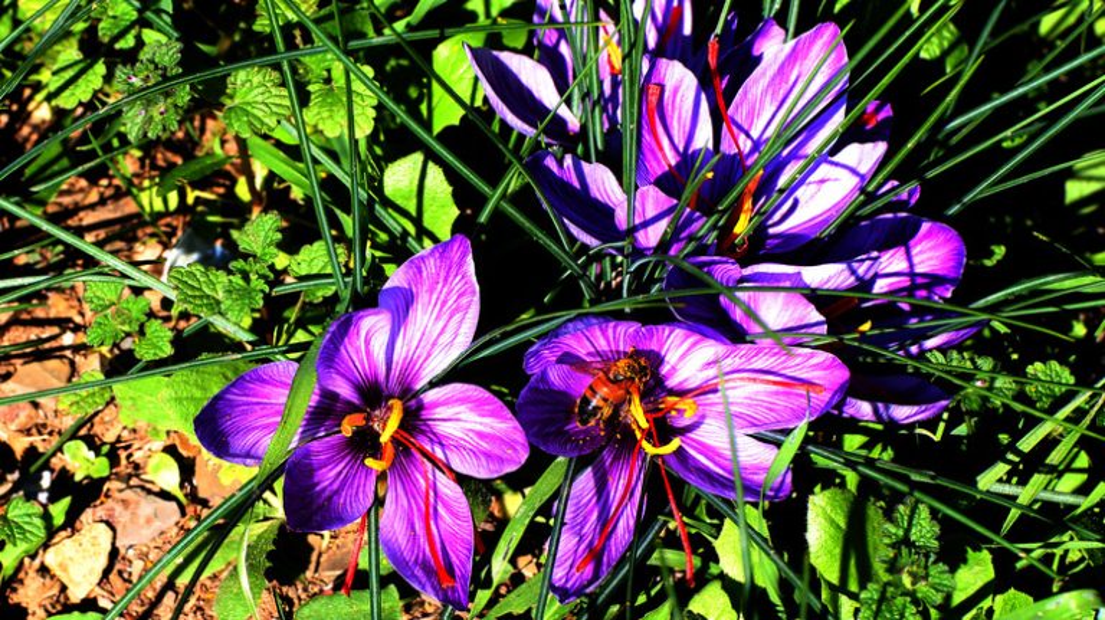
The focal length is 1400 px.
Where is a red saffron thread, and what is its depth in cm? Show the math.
Position in the image: (356, 554)
Endpoints: (346, 594), (369, 508)
Apparent size = sqrt((369 - 346)^2 + (594 - 508)^2) = 89 px
Physical size: about 1.4 cm
Depth = focal length * physical size / apparent size = 1400 * 1.4 / 89 = 22.0 cm
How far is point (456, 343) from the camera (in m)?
0.221
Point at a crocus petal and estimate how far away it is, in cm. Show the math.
Position in the image: (761, 386)
Endpoints: (671, 390), (846, 381)
Apparent size = sqrt((846 - 671)^2 + (390 - 381)^2) = 175 px
Physical size: about 2.7 cm
Depth = focal length * physical size / apparent size = 1400 * 2.7 / 175 = 21.6 cm
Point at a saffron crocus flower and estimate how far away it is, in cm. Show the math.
Position in the image: (386, 423)
Endpoints: (392, 564), (406, 262)
Apparent size = sqrt((406 - 392)^2 + (564 - 262)^2) = 302 px
Physical size: about 4.7 cm
Depth = focal length * physical size / apparent size = 1400 * 4.7 / 302 = 21.8 cm
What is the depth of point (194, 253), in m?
0.288
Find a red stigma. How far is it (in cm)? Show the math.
Position in the image: (426, 502)
Endpoints: (409, 433), (445, 587)
Apparent size = sqrt((445 - 409)^2 + (587 - 433)^2) = 158 px
Physical size: about 2.4 cm
Depth = focal length * physical size / apparent size = 1400 * 2.4 / 158 = 21.3 cm
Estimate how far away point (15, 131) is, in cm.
30.4
